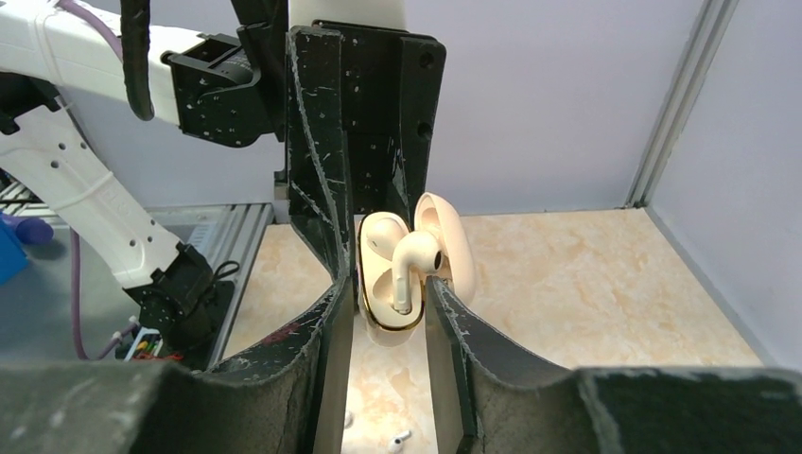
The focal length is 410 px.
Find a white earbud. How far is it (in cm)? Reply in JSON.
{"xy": [419, 253], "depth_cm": 14.3}
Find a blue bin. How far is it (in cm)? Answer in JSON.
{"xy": [12, 255], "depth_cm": 66.4}
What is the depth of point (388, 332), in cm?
15.0
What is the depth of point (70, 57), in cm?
29.4
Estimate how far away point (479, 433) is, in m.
0.060
